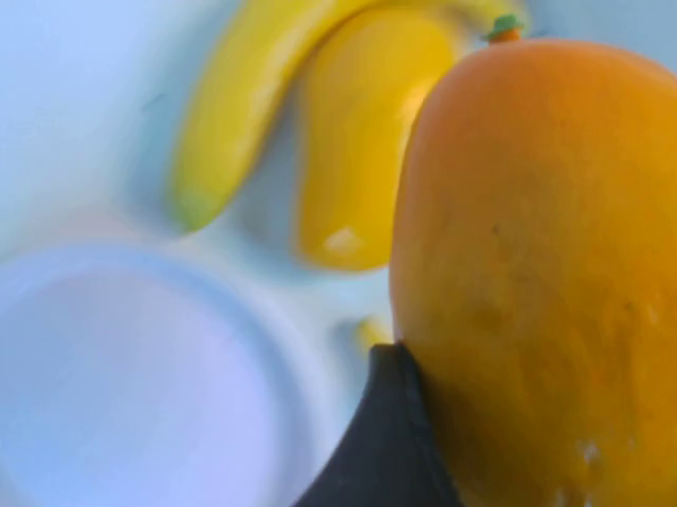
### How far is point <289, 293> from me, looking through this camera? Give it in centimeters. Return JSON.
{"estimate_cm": 30.0}

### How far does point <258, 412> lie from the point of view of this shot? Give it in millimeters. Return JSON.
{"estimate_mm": 303}

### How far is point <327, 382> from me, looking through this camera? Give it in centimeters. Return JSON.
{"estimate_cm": 29.9}

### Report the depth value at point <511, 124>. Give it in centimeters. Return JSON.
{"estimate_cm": 10.0}

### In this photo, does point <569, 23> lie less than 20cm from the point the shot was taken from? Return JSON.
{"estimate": false}

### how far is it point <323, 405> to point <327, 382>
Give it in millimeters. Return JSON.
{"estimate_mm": 10}

